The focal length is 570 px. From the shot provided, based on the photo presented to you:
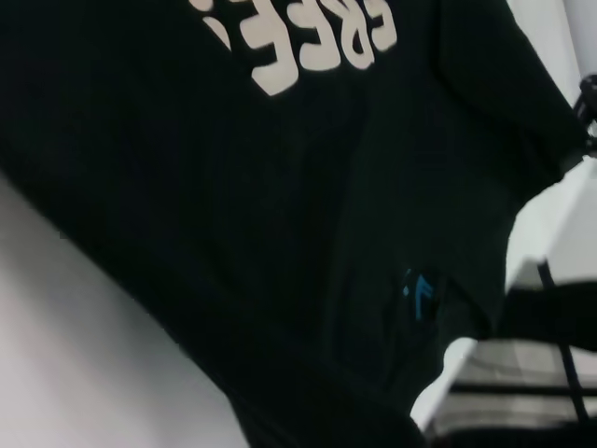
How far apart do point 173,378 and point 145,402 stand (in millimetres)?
13

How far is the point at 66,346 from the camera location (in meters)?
0.166

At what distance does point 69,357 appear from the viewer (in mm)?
166

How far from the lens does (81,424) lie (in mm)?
166

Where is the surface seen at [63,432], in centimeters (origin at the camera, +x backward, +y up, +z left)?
(-16.1, -5.8, 6.4)

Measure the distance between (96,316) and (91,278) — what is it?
0.039 ft

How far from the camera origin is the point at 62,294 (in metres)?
0.168

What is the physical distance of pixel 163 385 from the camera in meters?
0.189

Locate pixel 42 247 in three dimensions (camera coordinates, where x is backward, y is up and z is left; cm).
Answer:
(-16.5, -0.6, 7.2)

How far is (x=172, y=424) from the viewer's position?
18.9 cm

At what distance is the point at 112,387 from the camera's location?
0.175 meters

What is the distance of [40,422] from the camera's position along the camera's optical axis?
0.157 meters

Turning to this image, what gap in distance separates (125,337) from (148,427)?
0.030 m

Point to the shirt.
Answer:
(234, 215)

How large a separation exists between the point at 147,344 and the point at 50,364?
0.107 ft
